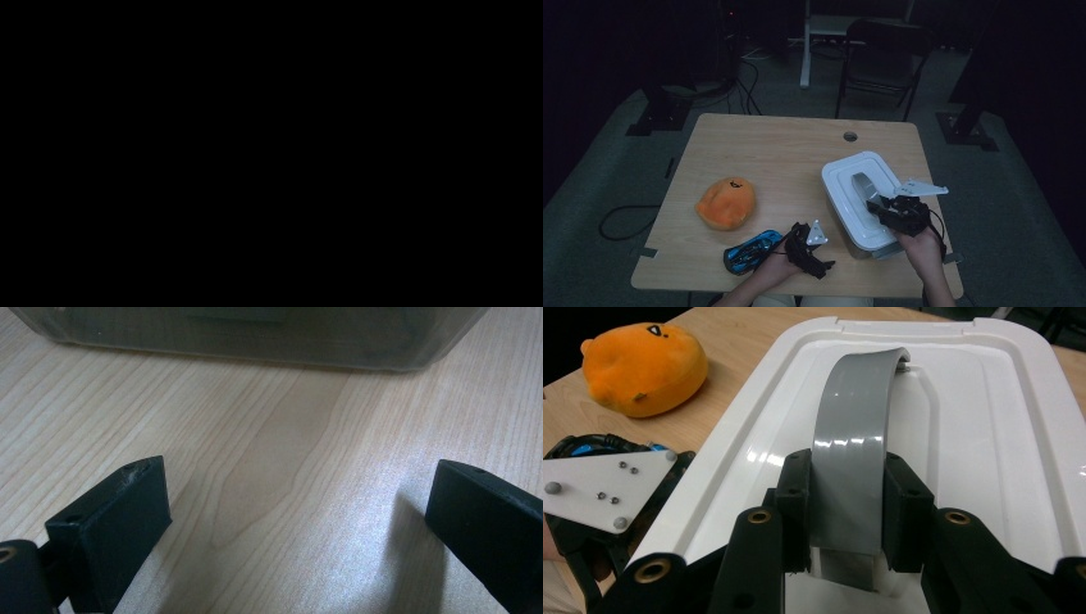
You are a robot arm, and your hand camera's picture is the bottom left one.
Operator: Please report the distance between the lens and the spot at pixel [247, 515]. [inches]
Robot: Approximately 3.9 in.
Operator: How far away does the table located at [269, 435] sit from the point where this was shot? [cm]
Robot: It's roughly 11.3 cm from the lens.
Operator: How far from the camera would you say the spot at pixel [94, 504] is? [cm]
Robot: Somewhere near 6.1 cm.
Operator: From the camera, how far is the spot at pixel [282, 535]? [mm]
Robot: The depth is 96 mm.
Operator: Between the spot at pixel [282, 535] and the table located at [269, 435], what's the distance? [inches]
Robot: Approximately 1.6 in.
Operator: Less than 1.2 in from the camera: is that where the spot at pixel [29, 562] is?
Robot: No.
